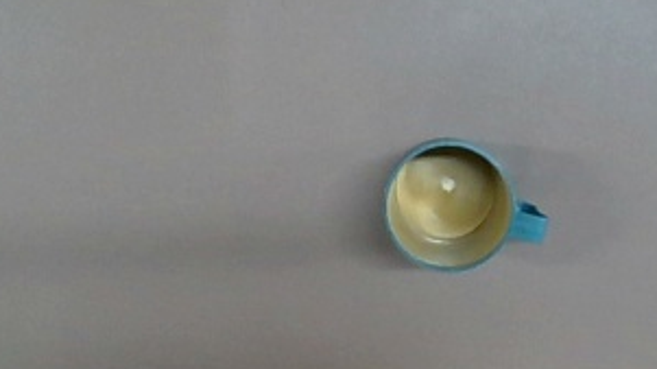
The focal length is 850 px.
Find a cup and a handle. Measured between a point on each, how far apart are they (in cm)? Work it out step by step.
Cup: at (455, 210), depth ≈ 61.4 cm
Handle: at (527, 225), depth ≈ 59.9 cm
Offset in the image plane ≈ 5.2 cm
Depth offset = 61.4 - 59.9 = 1.5 cm
Straight-line distance = sqrt(offset in the image plane^2 + depth offset^2) = sqrt(5.2^2 + 1.5^2) = 5.4 cm
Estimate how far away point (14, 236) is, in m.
0.633
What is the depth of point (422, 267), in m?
0.628
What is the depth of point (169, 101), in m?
0.605
